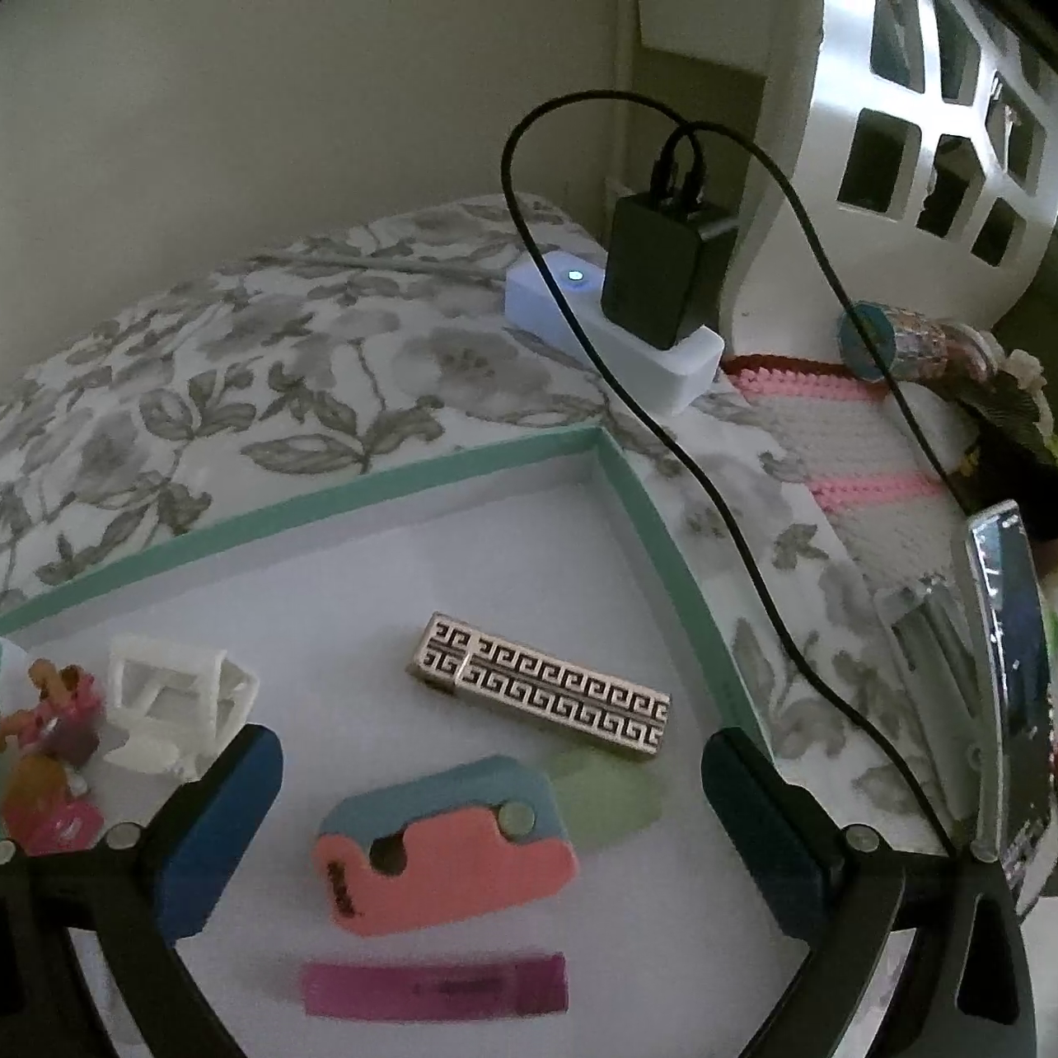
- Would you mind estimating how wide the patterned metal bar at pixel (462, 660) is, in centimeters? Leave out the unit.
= 2
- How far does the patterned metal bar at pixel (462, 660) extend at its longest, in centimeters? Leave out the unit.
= 8
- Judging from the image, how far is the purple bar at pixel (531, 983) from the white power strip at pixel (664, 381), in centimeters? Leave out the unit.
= 24
